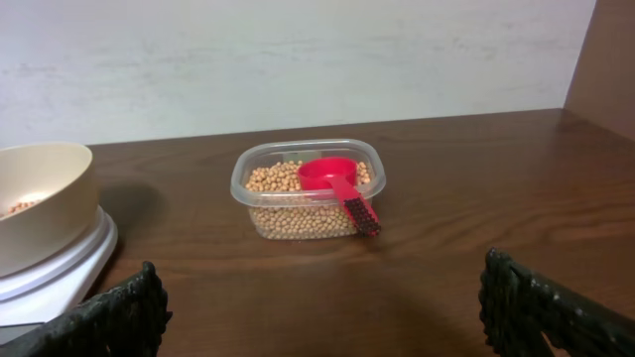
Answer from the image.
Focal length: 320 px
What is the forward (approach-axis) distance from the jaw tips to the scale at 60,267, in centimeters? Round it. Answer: 16
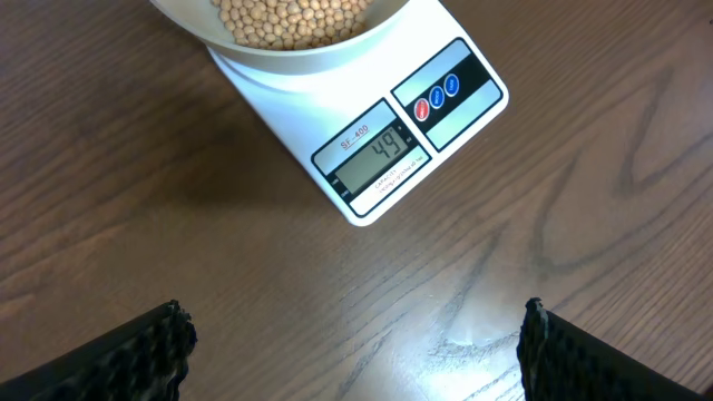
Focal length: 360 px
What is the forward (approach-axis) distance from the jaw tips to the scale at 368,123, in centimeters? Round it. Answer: 18
